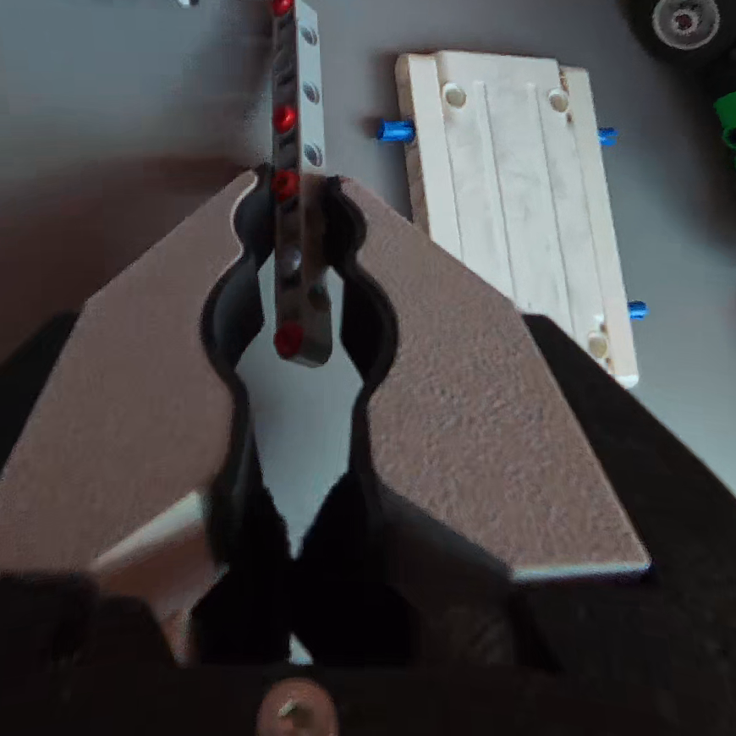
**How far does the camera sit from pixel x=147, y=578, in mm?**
69

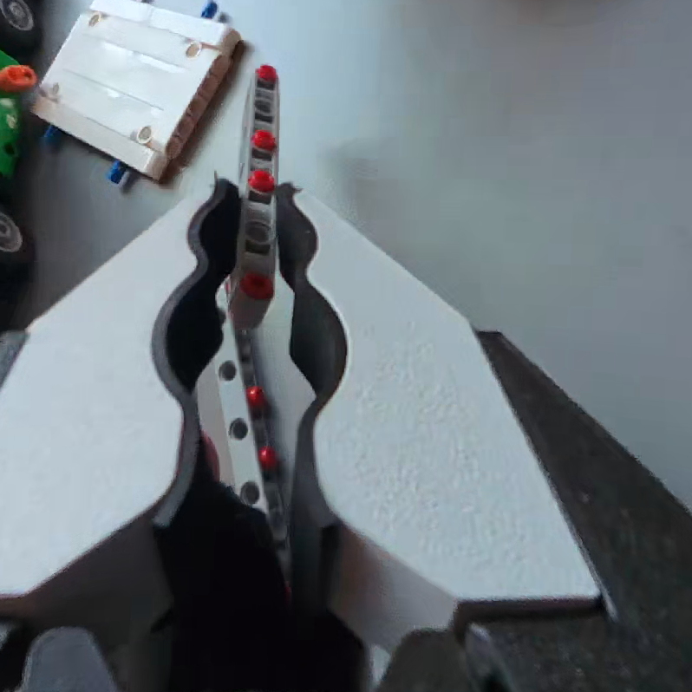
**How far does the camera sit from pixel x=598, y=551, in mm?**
75

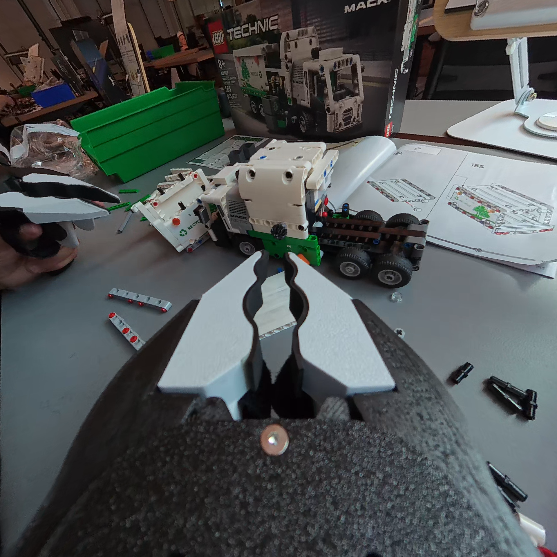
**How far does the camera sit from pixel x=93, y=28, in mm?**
3665

